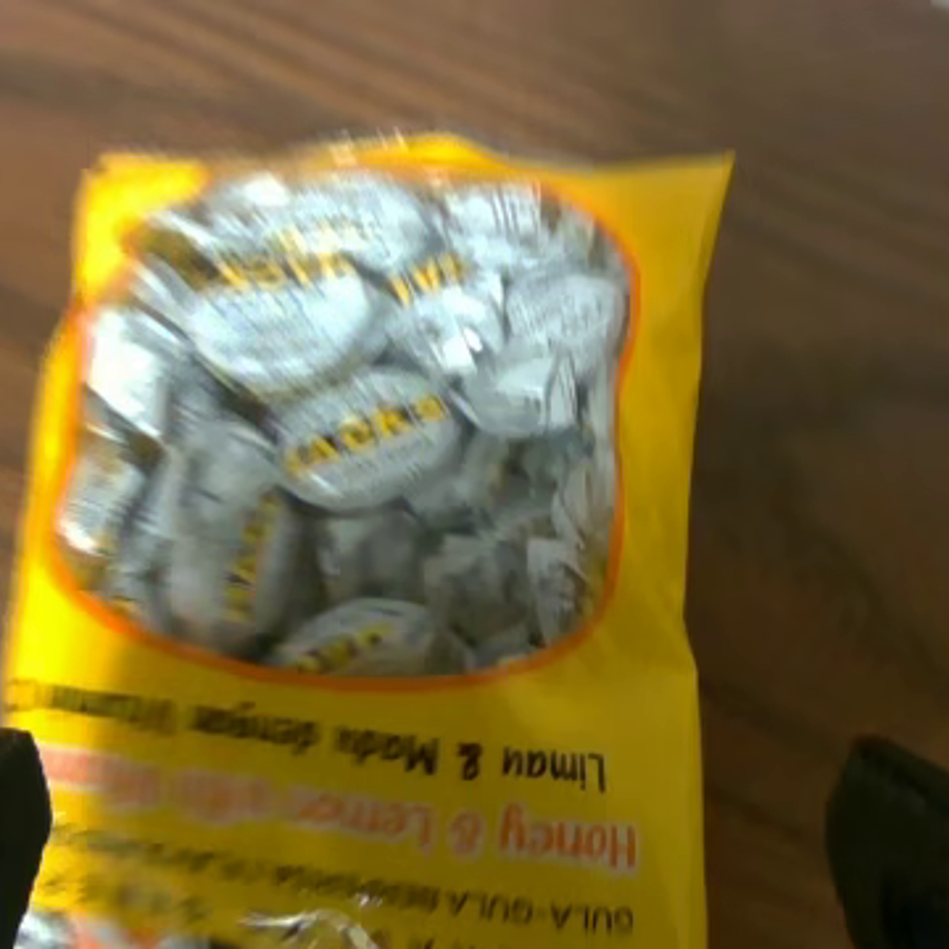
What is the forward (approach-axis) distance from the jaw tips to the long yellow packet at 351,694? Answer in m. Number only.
0.015

